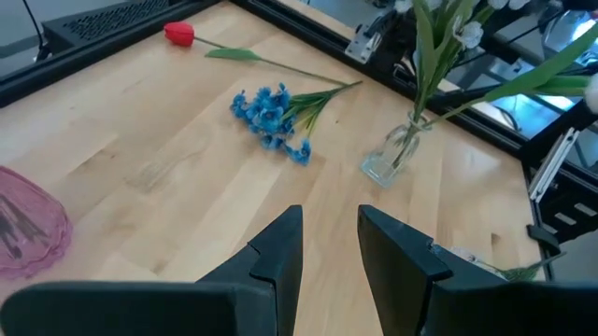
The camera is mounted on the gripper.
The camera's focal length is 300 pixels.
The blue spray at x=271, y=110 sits 41.3 centimeters from the camera.
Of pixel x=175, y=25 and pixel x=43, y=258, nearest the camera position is pixel x=43, y=258.
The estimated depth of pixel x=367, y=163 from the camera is 46.2 centimeters.
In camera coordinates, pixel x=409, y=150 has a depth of 41.8 centimeters.
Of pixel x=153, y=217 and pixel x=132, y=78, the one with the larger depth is pixel x=132, y=78.
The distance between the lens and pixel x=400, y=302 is 7.1 centimeters.
